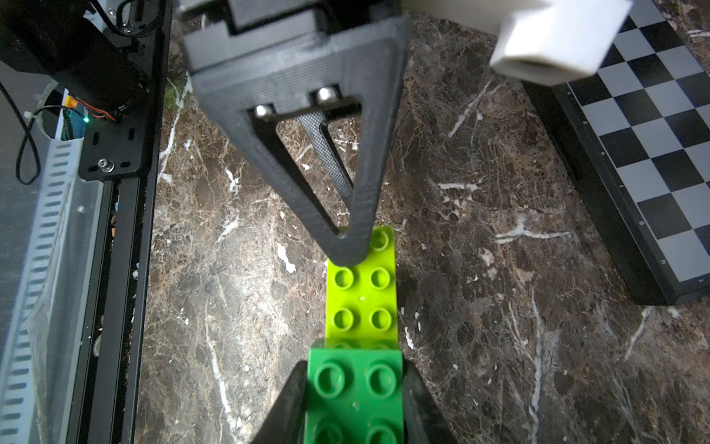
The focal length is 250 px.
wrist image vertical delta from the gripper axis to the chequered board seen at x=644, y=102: 0.083m up
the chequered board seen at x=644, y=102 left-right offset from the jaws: 0.274m to the right
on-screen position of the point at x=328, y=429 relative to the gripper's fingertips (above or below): below
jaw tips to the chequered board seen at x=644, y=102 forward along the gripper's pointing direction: 0.198m
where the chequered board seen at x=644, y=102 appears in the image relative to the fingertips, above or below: above
